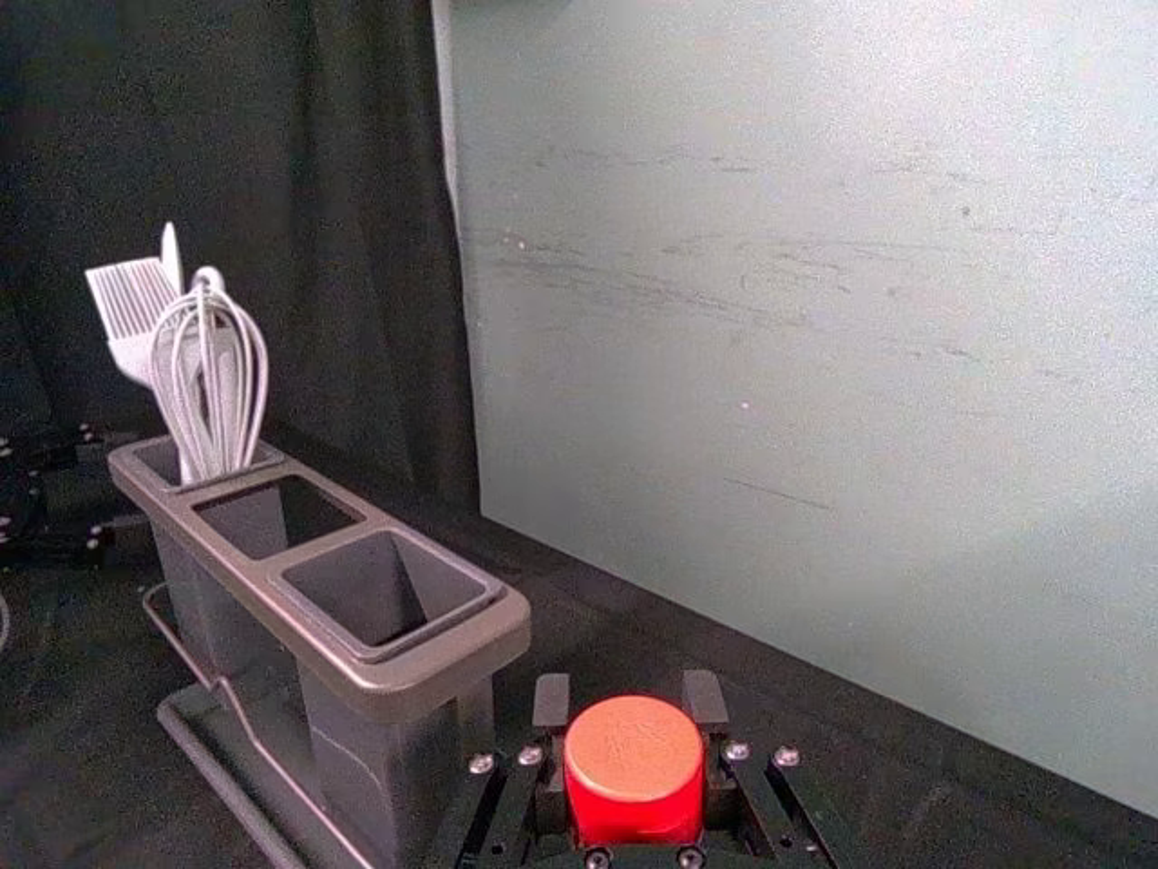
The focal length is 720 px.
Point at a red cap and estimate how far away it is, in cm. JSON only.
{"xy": [634, 750], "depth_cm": 13.3}
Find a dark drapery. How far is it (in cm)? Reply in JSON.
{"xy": [272, 125], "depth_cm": 82.7}
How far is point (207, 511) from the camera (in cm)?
28.9
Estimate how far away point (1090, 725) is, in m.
0.638
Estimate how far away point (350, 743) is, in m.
0.231
